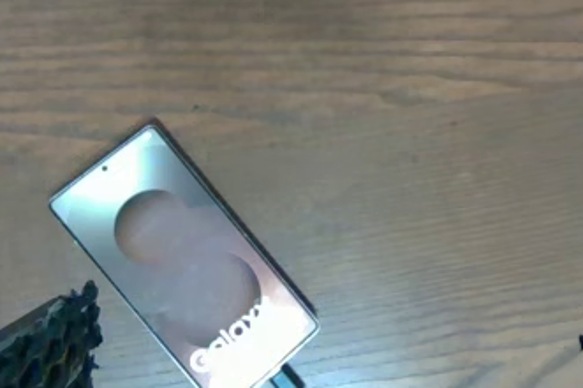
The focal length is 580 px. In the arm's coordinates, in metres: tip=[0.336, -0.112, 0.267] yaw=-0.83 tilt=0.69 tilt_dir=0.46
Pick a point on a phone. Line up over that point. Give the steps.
Phone: pixel (162, 235)
Spot straight below the gripper: (257, 268)
Gap right in the image ≈ -0.057 m
Gap up in the image ≈ 0.019 m
Image right, in the arm's axes = (cos(yaw), sin(yaw)) = (cos(-0.83), sin(-0.83)) = (0.675, -0.738)
Image up, in the arm's axes = (-sin(yaw), cos(yaw)) = (0.738, 0.675)
Move = gap right × image right + gap up × image up = -0.057 × (0.675, -0.738) + 0.019 × (0.738, 0.675) = (-0.024, 0.055) m
Target = tip + move = (0.336, -0.112) + (-0.024, 0.055) = (0.312, -0.057) m
Distance to move = √((-0.024)² + 0.055²) = 0.060 m
Lined up before the move (within 0.02 m)? 0.060 ≥ 0.02, so no
